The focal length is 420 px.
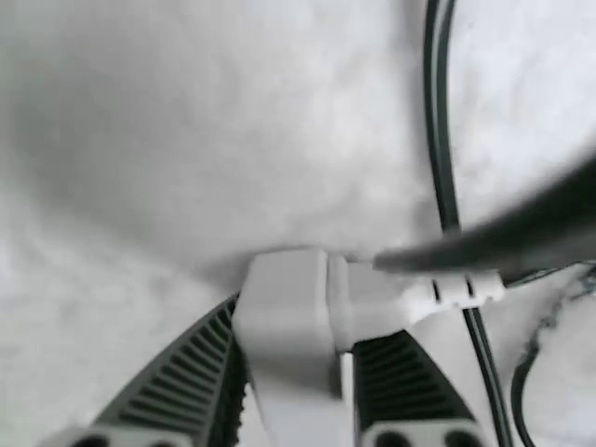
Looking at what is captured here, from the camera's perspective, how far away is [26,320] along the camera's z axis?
16.5cm

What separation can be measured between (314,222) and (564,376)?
0.105 meters

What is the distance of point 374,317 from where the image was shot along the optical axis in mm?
102

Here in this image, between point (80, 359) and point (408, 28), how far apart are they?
0.170 meters

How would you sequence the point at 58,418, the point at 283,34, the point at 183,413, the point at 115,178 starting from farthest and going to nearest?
the point at 58,418
the point at 115,178
the point at 283,34
the point at 183,413

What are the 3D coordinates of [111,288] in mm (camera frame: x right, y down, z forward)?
(-67, 23, 151)

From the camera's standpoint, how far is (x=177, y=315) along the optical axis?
15.4cm

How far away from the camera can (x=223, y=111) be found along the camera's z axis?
0.115 meters

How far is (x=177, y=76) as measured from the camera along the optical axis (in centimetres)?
11.3

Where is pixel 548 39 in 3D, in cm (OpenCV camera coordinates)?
(5.8, -4.3, 9.8)

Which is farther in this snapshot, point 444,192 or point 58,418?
point 58,418

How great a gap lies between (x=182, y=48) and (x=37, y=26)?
3.9cm

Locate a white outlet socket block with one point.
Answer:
[284,298]

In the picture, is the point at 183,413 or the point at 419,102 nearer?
the point at 183,413

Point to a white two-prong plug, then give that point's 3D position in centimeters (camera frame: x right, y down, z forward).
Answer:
[402, 298], at (2.5, 1.8, 10.2)

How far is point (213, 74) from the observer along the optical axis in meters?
0.111

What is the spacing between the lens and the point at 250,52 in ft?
0.352

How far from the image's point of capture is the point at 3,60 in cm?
11.6
